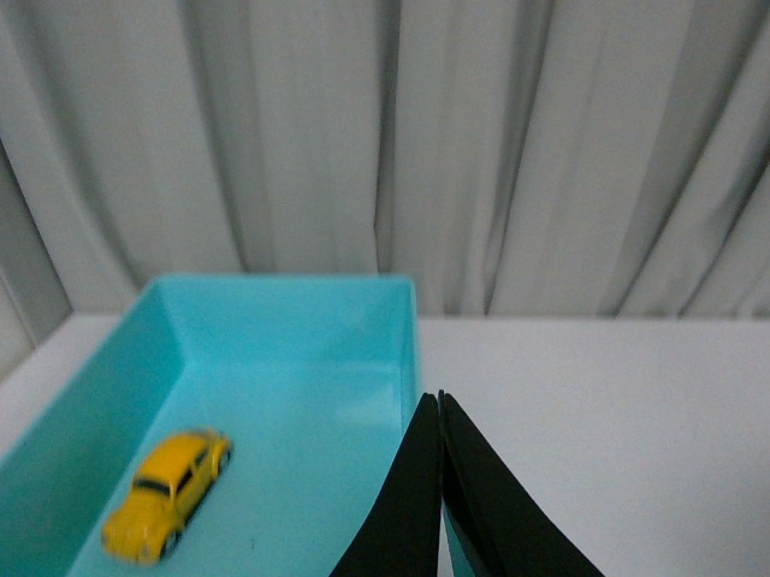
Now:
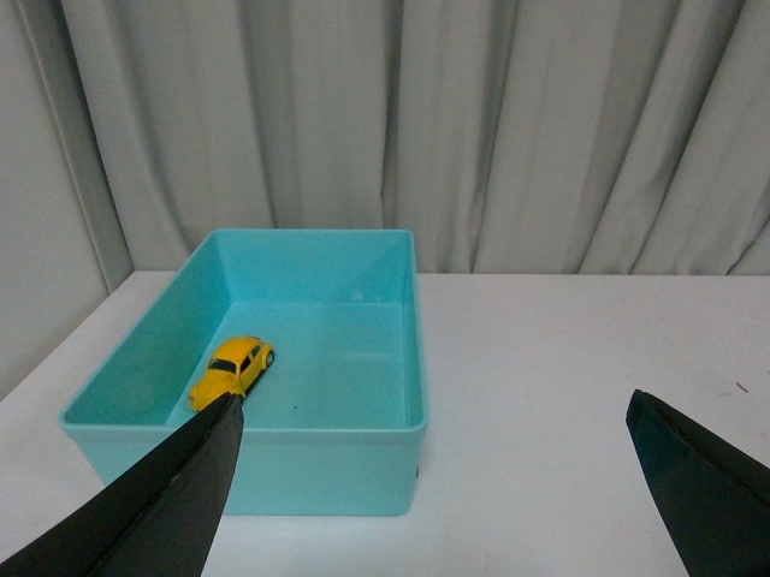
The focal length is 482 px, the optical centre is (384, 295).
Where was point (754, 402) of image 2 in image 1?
out of view
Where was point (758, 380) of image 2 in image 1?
out of view
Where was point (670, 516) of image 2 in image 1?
on the gripper
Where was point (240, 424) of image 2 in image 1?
on the gripper
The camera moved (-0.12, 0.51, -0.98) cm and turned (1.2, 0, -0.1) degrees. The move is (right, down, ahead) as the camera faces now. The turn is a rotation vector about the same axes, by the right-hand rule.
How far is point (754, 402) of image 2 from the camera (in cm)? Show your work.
Same point in image 1: out of view, so can't triangulate
Depth ~ 46.9 cm
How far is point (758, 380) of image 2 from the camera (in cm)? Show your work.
Same point in image 1: out of view, so can't triangulate
Depth ~ 49.6 cm
